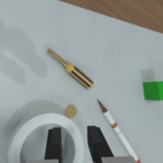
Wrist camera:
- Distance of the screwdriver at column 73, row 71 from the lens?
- approximately 25.9 centimeters
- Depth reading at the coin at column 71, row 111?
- approximately 26.7 centimeters
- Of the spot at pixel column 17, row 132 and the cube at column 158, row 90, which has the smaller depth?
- the spot at pixel column 17, row 132
